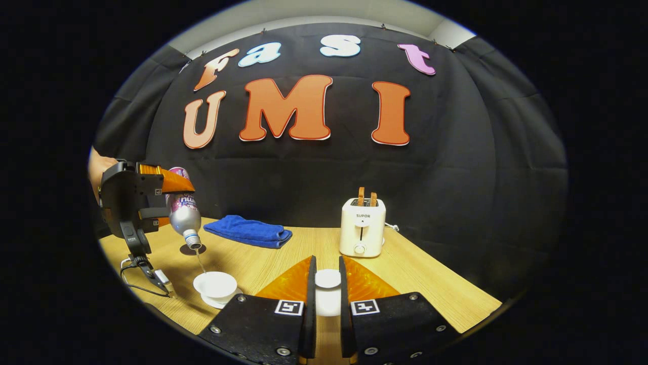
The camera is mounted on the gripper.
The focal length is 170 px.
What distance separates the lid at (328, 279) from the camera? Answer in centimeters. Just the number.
10.8
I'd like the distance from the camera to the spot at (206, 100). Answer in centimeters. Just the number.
58.4
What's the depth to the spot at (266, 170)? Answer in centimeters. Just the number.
66.5
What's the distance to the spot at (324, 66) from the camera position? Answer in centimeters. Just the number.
54.1
